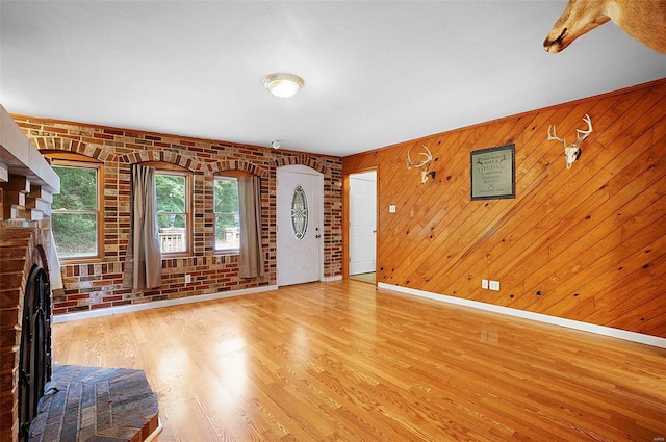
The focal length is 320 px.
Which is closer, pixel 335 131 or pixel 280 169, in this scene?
pixel 335 131

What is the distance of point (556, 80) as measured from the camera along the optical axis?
2822 mm

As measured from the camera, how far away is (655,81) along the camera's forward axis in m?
2.88

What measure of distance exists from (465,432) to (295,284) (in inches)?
169

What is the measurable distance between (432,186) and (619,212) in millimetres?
2130

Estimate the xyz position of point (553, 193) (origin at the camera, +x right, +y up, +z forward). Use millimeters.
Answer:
(2430, 299, 3539)

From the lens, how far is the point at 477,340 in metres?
3.09

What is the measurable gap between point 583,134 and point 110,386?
4618 mm

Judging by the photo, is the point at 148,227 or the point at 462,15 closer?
the point at 462,15

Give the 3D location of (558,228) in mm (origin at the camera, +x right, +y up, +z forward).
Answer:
(2461, -80, 3502)

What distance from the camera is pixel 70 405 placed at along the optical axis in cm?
178

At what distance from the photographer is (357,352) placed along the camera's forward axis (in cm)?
283

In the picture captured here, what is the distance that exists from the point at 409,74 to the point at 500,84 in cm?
90

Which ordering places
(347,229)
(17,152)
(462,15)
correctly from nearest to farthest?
1. (17,152)
2. (462,15)
3. (347,229)

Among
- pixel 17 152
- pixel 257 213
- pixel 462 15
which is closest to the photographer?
pixel 17 152

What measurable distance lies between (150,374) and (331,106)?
293cm

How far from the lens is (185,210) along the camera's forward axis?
186 inches

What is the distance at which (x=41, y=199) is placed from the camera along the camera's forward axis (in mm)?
1681

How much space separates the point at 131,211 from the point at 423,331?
393 cm

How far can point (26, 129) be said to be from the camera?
3.67 meters

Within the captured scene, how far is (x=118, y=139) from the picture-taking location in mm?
4199

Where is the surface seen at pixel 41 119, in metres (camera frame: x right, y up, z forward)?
(-3.42, 1.19, 3.75)

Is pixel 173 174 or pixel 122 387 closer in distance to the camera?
pixel 122 387
